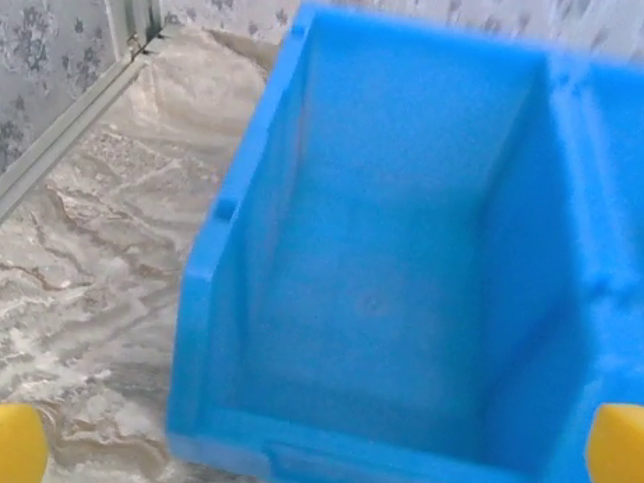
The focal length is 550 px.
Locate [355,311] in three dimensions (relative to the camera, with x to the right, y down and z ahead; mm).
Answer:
(19, 40, 312)

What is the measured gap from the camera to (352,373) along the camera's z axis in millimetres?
288

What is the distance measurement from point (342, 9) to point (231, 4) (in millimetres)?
221

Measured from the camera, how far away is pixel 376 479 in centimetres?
21.2

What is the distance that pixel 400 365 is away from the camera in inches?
11.58

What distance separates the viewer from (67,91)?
1.526 ft

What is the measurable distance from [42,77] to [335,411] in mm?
353

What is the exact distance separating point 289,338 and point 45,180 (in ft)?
0.652

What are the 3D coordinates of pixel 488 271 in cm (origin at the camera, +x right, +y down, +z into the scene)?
(9.9, 1.8, 32.9)

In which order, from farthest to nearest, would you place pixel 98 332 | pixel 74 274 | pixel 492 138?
pixel 492 138
pixel 74 274
pixel 98 332

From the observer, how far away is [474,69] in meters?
0.314

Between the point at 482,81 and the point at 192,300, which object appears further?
the point at 482,81

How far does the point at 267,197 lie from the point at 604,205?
0.148 m

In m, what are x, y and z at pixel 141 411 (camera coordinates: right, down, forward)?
(-0.088, 0.083, 0.267)

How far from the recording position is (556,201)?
9.60 inches

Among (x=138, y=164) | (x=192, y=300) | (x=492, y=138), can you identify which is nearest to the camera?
(x=192, y=300)

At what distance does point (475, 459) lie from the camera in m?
0.266

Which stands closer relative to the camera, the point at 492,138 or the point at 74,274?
the point at 74,274

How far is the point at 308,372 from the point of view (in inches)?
11.27

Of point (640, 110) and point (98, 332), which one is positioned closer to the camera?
point (98, 332)

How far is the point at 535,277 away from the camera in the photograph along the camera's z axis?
0.820 feet

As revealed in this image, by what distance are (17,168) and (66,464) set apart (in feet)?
0.815

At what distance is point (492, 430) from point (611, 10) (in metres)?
0.334
